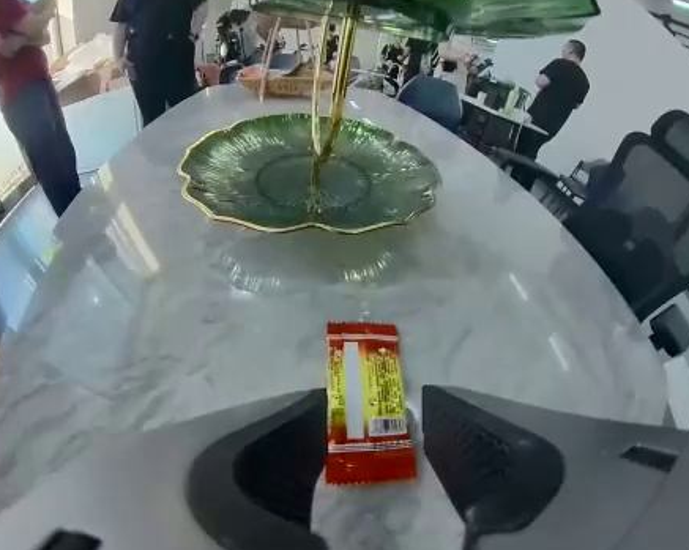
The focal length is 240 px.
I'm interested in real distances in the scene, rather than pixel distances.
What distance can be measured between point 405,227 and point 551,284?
153mm

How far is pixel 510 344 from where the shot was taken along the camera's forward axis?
13.7cm

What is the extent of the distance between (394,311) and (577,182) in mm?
3126

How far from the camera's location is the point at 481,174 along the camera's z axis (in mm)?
333

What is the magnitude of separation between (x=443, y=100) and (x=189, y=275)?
5.804 feet

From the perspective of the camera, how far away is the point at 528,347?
135 mm

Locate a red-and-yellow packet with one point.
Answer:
(369,397)

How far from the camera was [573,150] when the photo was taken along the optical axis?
2.012m

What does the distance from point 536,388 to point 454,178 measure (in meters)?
0.279

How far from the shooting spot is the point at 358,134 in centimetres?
26.9

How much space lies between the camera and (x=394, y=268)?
0.567ft

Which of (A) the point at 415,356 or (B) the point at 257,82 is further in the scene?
(B) the point at 257,82

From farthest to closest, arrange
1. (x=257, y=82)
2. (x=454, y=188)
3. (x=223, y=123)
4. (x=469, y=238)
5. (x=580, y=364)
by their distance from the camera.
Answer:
(x=257, y=82)
(x=223, y=123)
(x=454, y=188)
(x=469, y=238)
(x=580, y=364)

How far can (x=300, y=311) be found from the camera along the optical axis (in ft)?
0.471

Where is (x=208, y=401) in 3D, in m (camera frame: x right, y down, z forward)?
(-0.069, 0.062, 0.104)

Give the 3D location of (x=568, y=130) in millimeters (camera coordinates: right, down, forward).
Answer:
(2821, -1909, 1989)

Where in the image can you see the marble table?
(150, 334)

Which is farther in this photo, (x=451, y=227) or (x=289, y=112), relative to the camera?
(x=289, y=112)

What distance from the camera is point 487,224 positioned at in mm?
230
